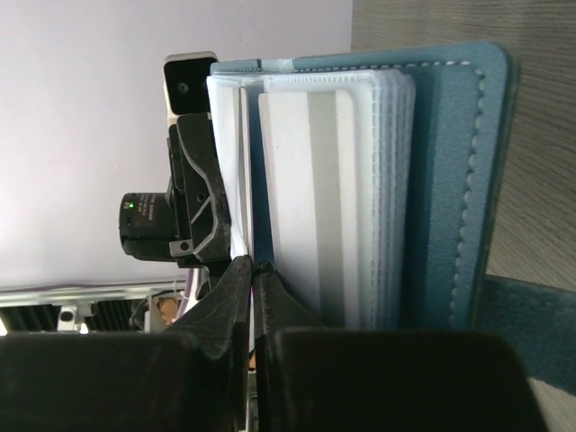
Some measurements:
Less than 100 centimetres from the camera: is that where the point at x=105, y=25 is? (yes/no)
Yes
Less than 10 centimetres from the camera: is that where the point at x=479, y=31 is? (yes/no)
No
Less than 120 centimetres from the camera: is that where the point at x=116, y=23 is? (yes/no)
Yes
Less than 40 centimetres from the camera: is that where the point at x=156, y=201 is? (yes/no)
Yes
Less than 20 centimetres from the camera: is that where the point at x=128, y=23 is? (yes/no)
No
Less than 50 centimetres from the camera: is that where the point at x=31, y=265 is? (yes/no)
No
